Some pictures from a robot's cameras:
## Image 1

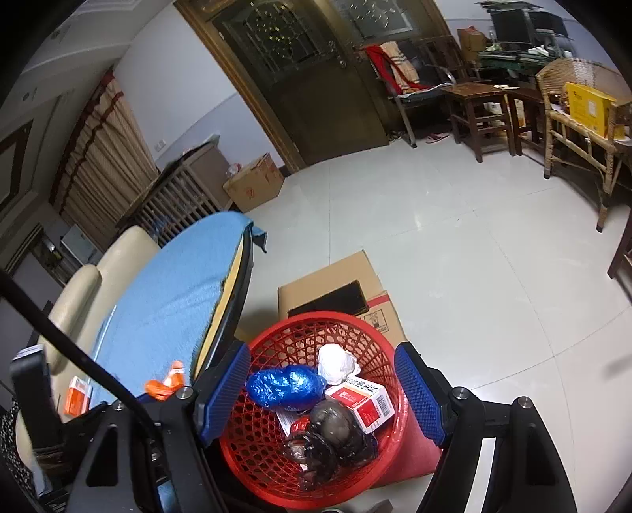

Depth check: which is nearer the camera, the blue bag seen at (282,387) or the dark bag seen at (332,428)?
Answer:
Pretty sure it's the dark bag.
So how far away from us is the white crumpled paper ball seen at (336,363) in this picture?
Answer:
Somewhere near 31.4cm.
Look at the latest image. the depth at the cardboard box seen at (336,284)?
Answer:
Around 53.7cm.
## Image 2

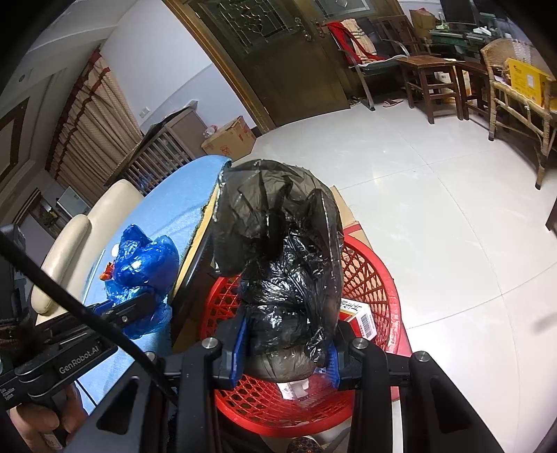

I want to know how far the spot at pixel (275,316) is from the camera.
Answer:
Somewhere near 9.4cm.
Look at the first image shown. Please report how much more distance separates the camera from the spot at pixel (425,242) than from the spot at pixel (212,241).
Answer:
48.7cm behind.
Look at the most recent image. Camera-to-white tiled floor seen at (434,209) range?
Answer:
The depth is 81.4cm.
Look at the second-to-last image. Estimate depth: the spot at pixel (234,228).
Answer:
About 57.5cm from the camera.
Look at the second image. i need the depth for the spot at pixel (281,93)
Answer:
201.0cm from the camera.
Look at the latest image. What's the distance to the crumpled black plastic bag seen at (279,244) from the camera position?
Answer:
Somewhere near 9.7cm.
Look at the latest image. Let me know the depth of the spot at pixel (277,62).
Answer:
Close to 167.3cm.
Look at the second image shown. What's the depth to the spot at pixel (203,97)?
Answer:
It's roughly 201.6cm from the lens.
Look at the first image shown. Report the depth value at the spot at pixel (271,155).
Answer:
About 239.2cm from the camera.
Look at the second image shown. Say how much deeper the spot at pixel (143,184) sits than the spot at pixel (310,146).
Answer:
Depth difference is 48.7cm.
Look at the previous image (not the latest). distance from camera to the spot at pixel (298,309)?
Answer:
52.9cm or so.
